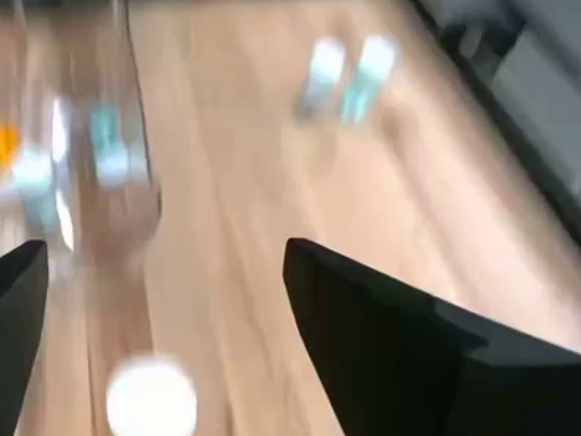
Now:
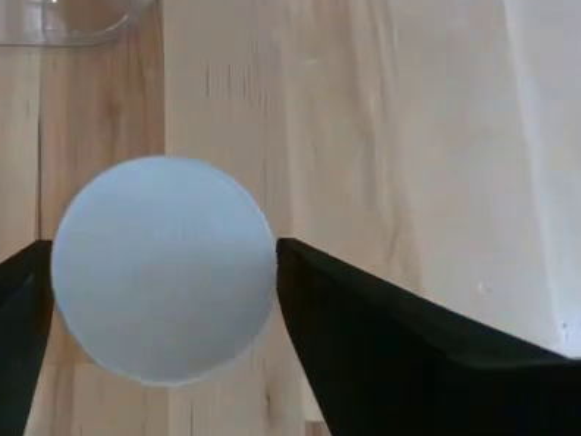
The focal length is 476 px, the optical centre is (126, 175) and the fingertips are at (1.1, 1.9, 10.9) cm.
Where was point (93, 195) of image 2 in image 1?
[121, 381]
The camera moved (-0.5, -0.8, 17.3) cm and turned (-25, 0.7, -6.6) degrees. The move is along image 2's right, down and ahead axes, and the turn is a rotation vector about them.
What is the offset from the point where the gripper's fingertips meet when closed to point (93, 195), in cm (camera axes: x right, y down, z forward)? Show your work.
In image 1: (121, 381)
Lens distortion: small, but the point shifts too little to triangulate reliably
Depth by eye ≈ 9.7 cm
Right of the camera = (x − centre x) × depth / focal length = (93 − 126) × 9.7 / 476 = -0.7 cm
Down from the camera = (y − centre y) × depth / focal length = (195 − 175) × 9.7 / 476 = 0.4 cm
From the fingertips = (right, down, depth) − fingertips = (-0.7, 0.4, 9.7) − (1.1, 1.9, 10.9) = (-1.8, -1.5, -1.2) cm
Between the fingers? maybe
